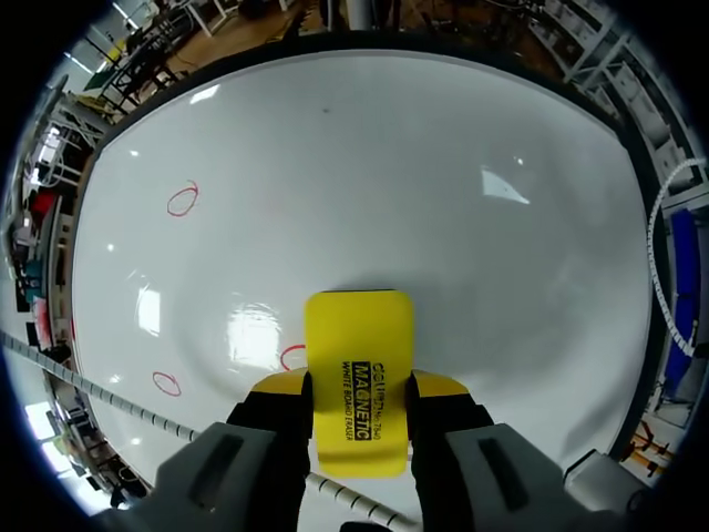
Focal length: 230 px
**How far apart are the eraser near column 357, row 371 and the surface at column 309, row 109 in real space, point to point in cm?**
17.3

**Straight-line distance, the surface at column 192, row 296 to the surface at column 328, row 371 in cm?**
12.0

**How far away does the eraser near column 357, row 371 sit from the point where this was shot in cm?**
9.1

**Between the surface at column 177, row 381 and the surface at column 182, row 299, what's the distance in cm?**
7.3

